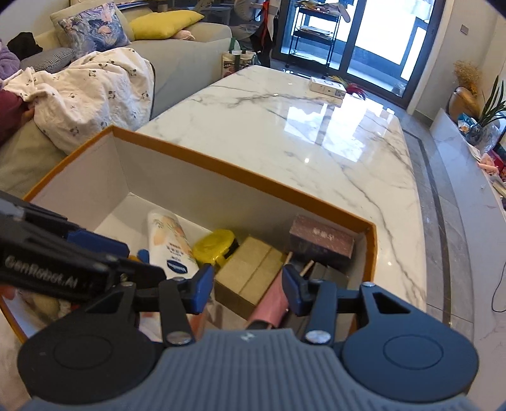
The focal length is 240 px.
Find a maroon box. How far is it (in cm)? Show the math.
Position in the image: (313, 240)
Edges: (314, 260), (327, 226)
Span in the image = √((327 − 314)² + (260 − 226)²) = 36 px
Actual span ≈ 3.2 cm
Distance = focal length × actual span / span in the image = 240 × 3.2 / 36 = 21.3 cm
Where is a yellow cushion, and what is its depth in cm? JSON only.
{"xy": [155, 26], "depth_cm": 101.1}
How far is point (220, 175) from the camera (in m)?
0.214
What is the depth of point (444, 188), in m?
1.198
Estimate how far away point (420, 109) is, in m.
1.905
